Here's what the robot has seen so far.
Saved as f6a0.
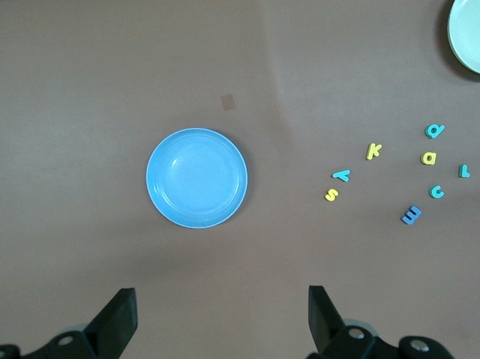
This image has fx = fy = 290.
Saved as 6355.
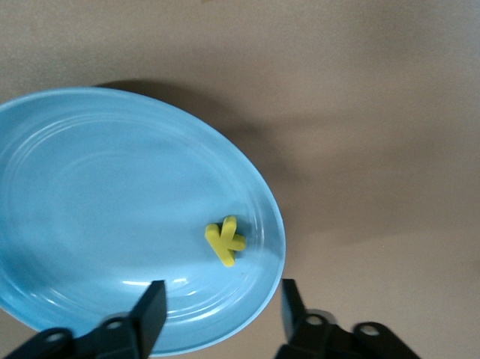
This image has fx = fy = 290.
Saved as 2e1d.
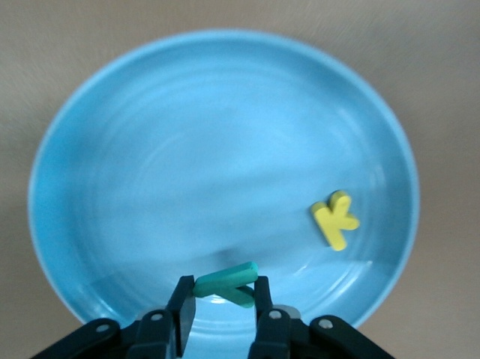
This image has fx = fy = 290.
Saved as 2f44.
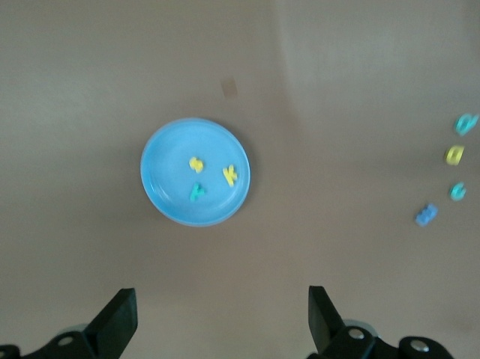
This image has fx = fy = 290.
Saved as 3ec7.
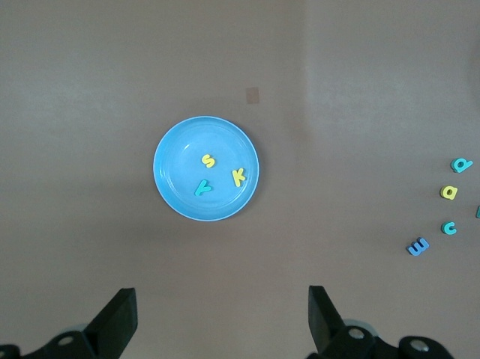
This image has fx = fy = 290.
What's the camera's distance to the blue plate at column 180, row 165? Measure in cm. 56 centimetres
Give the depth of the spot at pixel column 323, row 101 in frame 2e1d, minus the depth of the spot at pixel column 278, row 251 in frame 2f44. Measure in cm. -44 centimetres
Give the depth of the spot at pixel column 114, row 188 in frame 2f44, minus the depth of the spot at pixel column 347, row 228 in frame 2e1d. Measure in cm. 39 centimetres
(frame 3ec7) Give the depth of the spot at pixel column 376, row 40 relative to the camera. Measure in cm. 52 centimetres
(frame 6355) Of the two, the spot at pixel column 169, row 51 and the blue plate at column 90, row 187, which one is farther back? The blue plate at column 90, row 187
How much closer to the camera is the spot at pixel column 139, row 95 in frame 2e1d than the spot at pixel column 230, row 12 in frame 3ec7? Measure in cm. 38 centimetres
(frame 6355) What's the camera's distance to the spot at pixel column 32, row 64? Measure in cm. 15 centimetres
